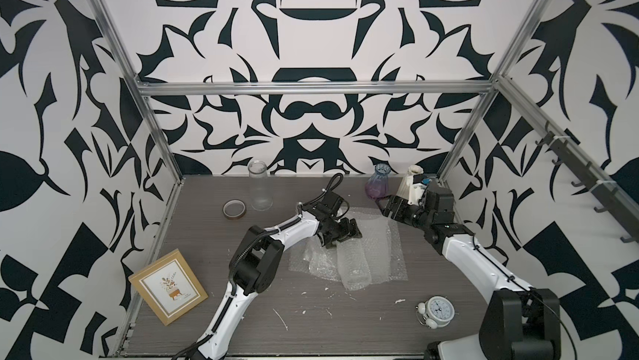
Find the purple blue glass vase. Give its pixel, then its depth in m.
(378, 182), 1.073 m
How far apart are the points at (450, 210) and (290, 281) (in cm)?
52.7
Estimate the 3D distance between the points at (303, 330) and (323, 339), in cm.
6.5
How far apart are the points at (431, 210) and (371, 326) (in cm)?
39.8
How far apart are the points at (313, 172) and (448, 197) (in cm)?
66.6
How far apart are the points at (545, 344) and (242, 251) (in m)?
0.559
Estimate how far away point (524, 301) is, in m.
0.467
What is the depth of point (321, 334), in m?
0.826
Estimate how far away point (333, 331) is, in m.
0.831
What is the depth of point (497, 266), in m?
0.515
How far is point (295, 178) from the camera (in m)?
1.273
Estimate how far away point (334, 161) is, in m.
1.221
